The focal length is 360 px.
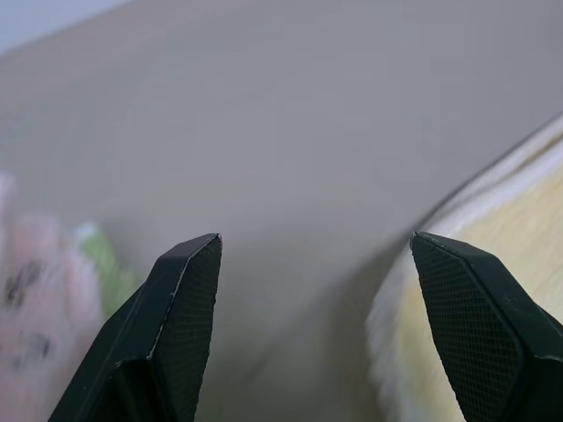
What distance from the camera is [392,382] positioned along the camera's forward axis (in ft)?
0.403

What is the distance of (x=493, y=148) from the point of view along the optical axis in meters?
0.186

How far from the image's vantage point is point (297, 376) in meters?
0.132

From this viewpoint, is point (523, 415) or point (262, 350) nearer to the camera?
point (523, 415)

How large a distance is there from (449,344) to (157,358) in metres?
0.065

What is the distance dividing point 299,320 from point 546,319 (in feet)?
0.316

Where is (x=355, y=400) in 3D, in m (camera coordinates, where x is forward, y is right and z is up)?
(0.122, 0.025, -0.065)

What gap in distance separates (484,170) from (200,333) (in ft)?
0.530

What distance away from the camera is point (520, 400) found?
0.198ft

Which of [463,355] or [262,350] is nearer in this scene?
[463,355]

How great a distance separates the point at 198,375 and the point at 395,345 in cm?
8.2

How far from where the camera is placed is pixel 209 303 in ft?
0.298

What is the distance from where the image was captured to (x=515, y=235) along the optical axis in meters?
0.150

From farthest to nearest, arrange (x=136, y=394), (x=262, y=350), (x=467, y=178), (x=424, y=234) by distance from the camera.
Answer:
(x=467, y=178) > (x=262, y=350) > (x=424, y=234) > (x=136, y=394)

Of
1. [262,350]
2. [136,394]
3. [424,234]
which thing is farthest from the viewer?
[262,350]

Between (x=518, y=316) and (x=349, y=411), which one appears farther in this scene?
(x=349, y=411)

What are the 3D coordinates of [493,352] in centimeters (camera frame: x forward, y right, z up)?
(6.6, 3.9, -2.6)

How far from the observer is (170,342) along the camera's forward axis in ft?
0.214

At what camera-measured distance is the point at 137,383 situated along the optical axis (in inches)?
2.35

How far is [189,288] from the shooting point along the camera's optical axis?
2.97 inches

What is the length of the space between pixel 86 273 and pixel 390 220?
0.129 meters

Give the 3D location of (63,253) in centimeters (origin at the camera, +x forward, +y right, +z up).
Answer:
(11.8, -7.2, -1.4)
